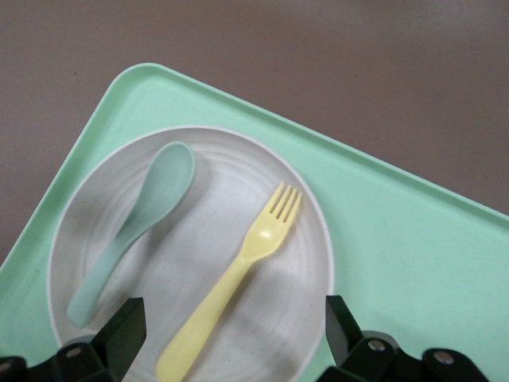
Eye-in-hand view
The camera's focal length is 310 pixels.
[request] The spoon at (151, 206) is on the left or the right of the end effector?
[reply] Left.
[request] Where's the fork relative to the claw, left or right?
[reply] Right.
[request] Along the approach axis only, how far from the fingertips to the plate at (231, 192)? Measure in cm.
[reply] 8.0 cm.
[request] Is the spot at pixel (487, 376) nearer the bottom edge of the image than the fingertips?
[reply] Yes.
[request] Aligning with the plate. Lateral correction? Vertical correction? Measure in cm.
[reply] Left by 0.8 cm / up by 5.1 cm.
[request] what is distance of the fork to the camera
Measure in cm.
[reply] 21.5 cm.
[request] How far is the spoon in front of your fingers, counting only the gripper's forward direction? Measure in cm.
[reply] 6.7 cm.
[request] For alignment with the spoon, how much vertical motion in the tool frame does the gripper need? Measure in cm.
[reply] Up by 4.2 cm.
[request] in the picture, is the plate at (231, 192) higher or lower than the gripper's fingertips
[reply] Higher.
